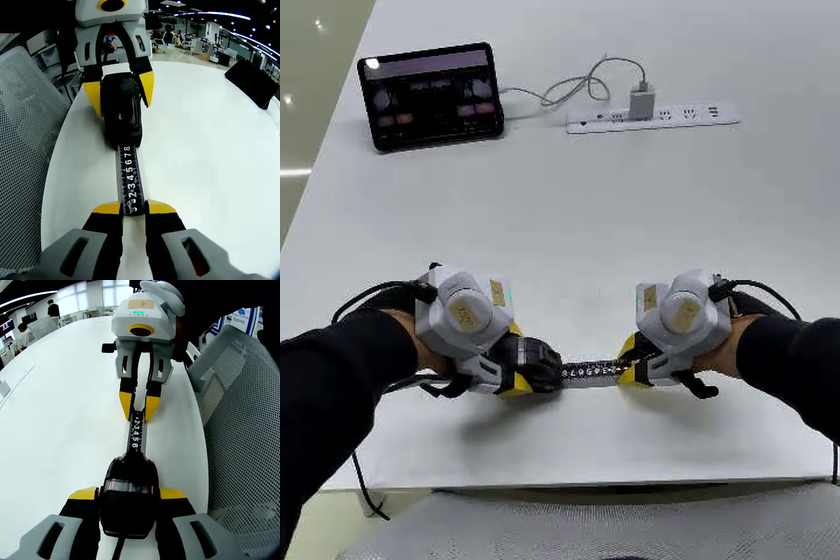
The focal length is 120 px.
Next, the distance between the blade at <127, 171> and the surface at <60, 107>. -> Estimated: 20.8 cm.
Looking at this photo, what's the depth of the surface at <129, 202>? -> I'd say 11.4 cm.
When you look at this picture and think about how far things are from the camera, which would you say is nearer, the surface at <60, 107> or the surface at <103, 83>? -> That would be the surface at <103, 83>.
Guess how far the blade at <127, 171> is from the lens. -> It's about 13.6 cm away.
